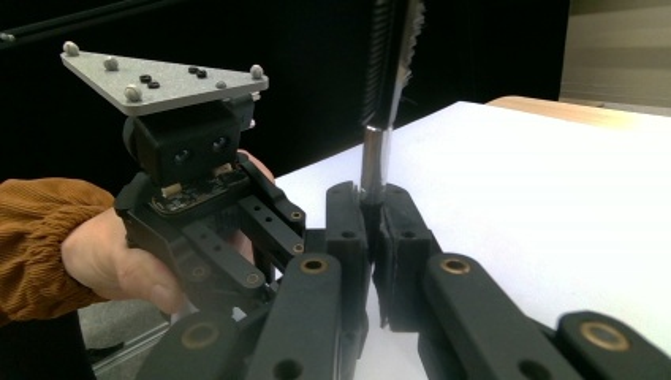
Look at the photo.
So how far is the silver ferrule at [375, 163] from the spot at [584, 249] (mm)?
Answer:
About 243 mm
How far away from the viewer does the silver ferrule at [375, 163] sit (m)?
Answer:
About 0.087 m
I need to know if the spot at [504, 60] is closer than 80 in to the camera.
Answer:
Yes
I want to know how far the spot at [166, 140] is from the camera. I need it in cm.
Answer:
About 14.1 cm
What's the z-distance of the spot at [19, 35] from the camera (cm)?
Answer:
About 78.6 cm
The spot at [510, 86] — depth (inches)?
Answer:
About 52.1 in
